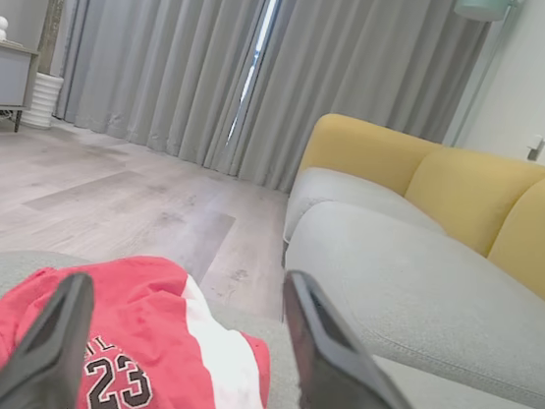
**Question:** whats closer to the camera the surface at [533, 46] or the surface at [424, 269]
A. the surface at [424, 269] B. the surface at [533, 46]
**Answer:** A

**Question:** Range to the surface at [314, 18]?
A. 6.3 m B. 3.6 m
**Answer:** B

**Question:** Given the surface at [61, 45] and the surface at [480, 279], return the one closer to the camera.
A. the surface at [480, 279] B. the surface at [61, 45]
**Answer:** A

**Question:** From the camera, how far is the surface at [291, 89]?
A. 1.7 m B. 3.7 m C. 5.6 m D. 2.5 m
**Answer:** B

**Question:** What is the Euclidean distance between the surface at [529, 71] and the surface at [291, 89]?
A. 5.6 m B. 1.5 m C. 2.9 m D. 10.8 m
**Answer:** B

